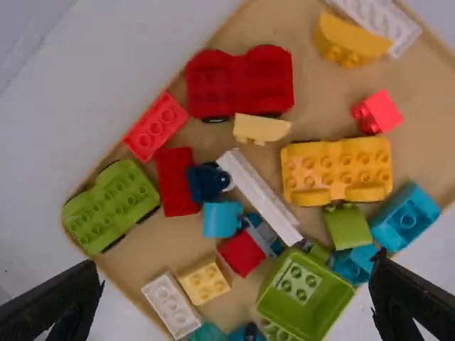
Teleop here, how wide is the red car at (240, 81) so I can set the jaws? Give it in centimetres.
5 centimetres.
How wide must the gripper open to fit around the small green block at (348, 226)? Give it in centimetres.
3 centimetres.
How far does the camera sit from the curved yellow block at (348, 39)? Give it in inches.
9 inches.
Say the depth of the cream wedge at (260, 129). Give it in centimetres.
24 centimetres.
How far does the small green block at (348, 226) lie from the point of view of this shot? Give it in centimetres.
25 centimetres.
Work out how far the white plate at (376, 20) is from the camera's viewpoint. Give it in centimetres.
24 centimetres.
